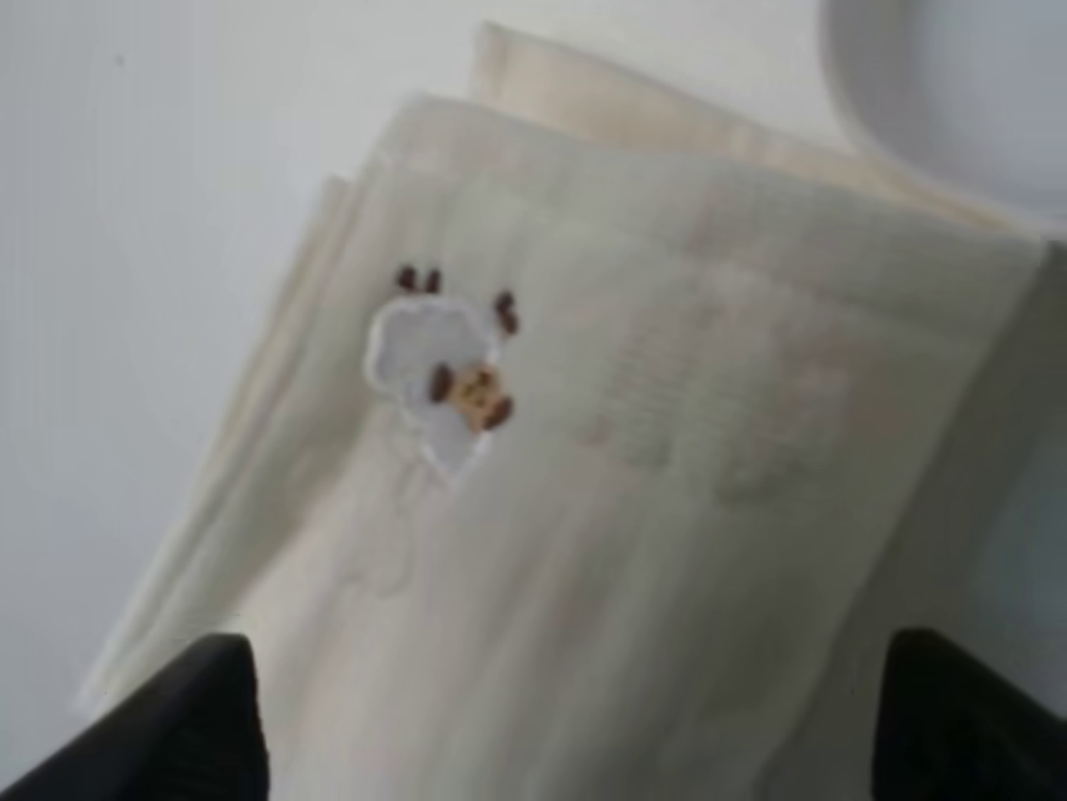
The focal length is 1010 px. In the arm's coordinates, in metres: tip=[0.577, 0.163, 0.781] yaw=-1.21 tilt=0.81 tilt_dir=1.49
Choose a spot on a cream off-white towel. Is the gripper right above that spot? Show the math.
Cream off-white towel: pixel (576, 92)
Going straight down, the gripper lands at: (758, 585)
Error right in the image: about -0.038 m
Error up in the image: about 0.078 m
Image right, in the arm's axes = (cos(yaw), sin(yaw)) = (cos(-1.21), sin(-1.21)) = (0.353, -0.936)
Image up, in the arm's axes = (-sin(yaw), cos(yaw)) = (0.936, 0.353)
Move = error right * image right + error up * image up = -0.038 * (0.353, -0.936) + 0.078 * (0.936, 0.353) = (0.060, 0.063) m
New position = tip + move = (0.577, 0.163) + (0.060, 0.063) = (0.637, 0.226) m
Length of the move = sqrt(0.060^2 + 0.063^2) = 0.087 m
Lined up (within 0.02 m)? 0.087 >= 0.02, so no
